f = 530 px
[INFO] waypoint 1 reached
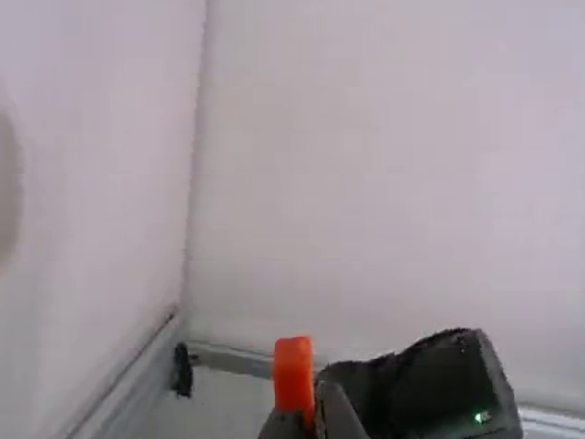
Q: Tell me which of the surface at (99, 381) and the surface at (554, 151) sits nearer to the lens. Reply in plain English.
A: In the comparison between the surface at (99, 381) and the surface at (554, 151), the closer to the camera is the surface at (99, 381).
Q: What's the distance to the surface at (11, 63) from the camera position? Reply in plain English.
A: The distance between the camera and the surface at (11, 63) comes out to 17.3 in.
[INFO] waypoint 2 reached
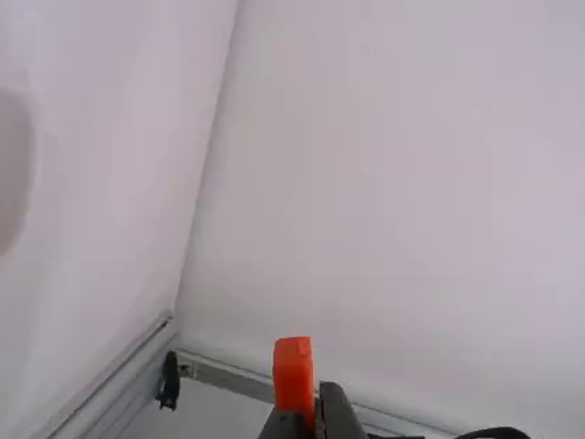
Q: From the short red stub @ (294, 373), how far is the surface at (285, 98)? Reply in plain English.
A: The short red stub @ (294, 373) and the surface at (285, 98) sit about 34.0 in from each other.
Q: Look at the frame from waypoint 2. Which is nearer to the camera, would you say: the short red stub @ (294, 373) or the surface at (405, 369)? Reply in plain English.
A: Comparing how far the short red stub @ (294, 373) and the surface at (405, 369) are from the camera, the nearer is the short red stub @ (294, 373).
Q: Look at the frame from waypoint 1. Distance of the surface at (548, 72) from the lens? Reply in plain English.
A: Along the camera's viewing axis, the surface at (548, 72) is 33.6 in out.
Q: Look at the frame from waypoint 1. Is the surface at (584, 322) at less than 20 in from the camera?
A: No
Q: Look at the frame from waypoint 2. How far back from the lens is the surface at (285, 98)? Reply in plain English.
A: From the lens, the surface at (285, 98) is about 35.7 in away.
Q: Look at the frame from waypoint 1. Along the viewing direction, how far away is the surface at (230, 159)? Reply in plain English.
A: The range from the camera to the surface at (230, 159) is 37.8 in.
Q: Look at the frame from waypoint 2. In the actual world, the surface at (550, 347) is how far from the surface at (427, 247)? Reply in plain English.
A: The actual distance between the surface at (550, 347) and the surface at (427, 247) is close to 11.0 in.
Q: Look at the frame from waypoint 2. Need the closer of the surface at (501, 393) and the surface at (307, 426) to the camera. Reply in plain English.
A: Checking the surface at (501, 393) against the surface at (307, 426), the one with less depth is the surface at (307, 426).
